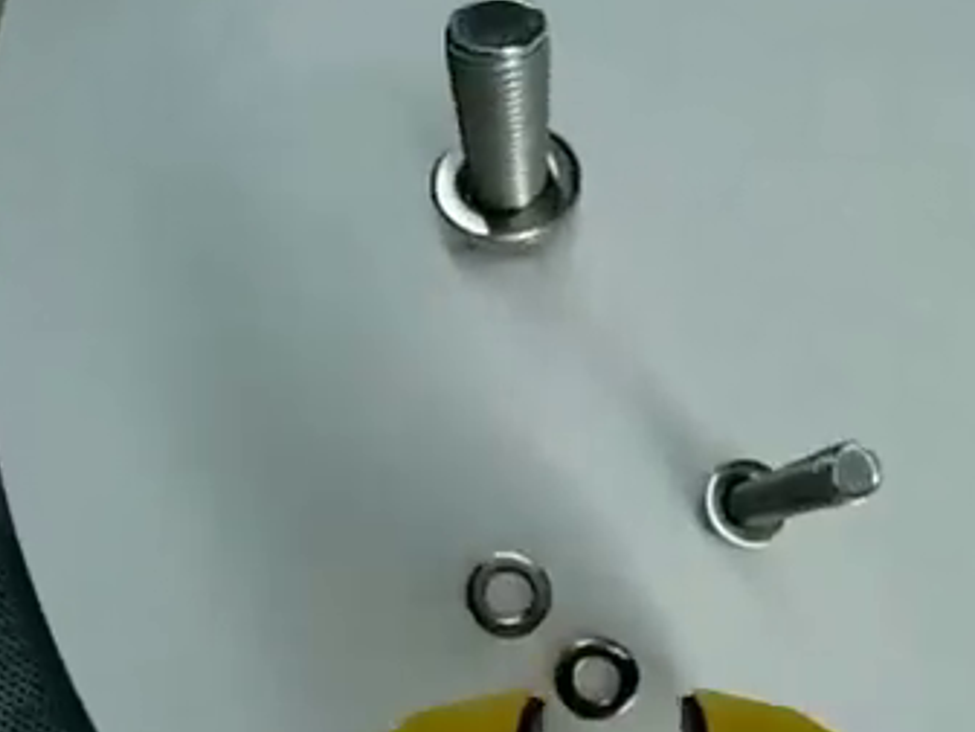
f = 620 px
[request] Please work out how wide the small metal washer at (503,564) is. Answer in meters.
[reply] Around 0.019 meters
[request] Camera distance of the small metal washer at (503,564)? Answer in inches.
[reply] Around 5.5 inches
